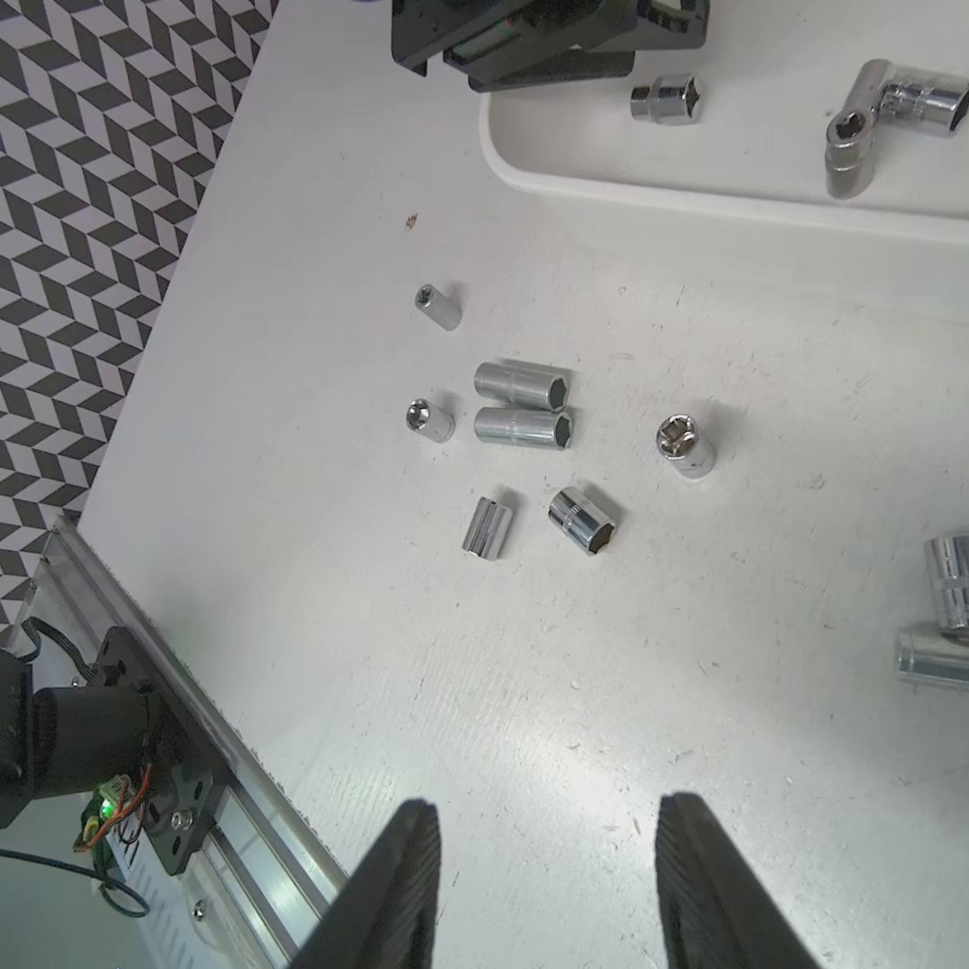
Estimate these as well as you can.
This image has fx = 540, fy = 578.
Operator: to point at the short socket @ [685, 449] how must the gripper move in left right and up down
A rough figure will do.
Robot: You'd go 6 centimeters to the right and 1 centimeter up.
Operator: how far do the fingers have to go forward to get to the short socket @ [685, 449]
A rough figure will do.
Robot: About 13 centimeters along the axis.
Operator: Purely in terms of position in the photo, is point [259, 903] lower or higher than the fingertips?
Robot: Point [259, 903] is lower in the photo.
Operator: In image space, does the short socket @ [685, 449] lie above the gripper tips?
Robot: Yes.
